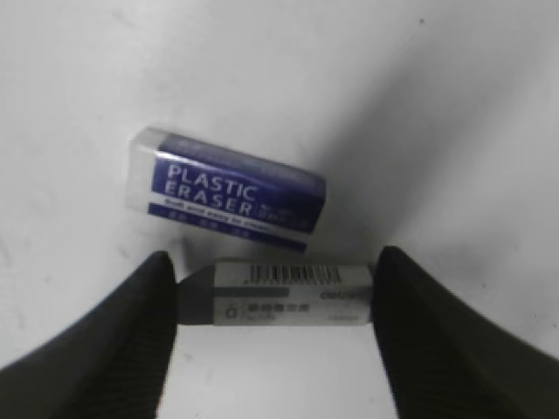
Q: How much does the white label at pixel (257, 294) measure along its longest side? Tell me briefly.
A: Best guess, 4.2 centimeters.
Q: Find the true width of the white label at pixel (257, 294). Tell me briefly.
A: Around 1.6 centimeters across.
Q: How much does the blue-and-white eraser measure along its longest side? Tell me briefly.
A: It comes to about 5.0 centimeters.
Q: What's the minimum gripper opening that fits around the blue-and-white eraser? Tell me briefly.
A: Just about 2.2 centimeters.
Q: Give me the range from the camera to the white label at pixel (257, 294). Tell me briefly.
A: Depth: 11.3 centimeters.
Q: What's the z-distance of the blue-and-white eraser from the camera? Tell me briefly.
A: 10.8 centimeters.
